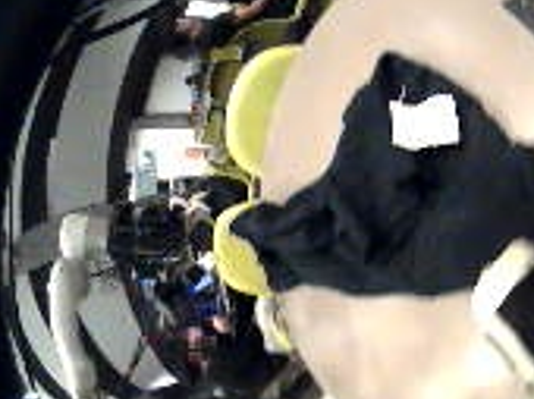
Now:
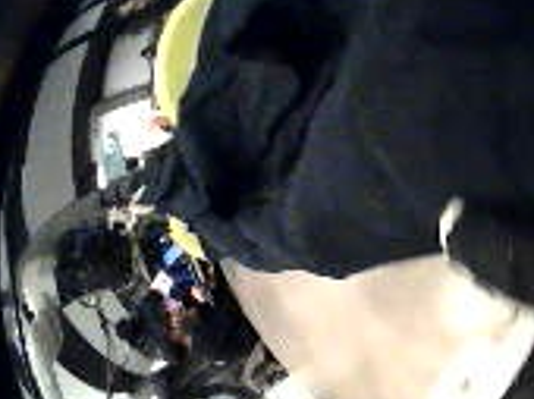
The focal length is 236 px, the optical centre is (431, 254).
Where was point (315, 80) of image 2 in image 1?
[426, 199]
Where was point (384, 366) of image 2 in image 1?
[436, 366]
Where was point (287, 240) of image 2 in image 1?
[404, 277]
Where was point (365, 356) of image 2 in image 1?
[422, 361]
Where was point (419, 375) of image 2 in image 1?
[460, 369]
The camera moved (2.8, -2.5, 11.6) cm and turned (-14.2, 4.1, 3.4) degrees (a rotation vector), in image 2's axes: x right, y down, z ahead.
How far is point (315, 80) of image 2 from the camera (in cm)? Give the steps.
Same point in image 1: (426, 199)
Lens distortion: too large to triangulate
Depth: about 8.7 cm
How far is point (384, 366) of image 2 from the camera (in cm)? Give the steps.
Same point in image 1: (436, 366)
Lens distortion: too large to triangulate
Depth: about 17.6 cm
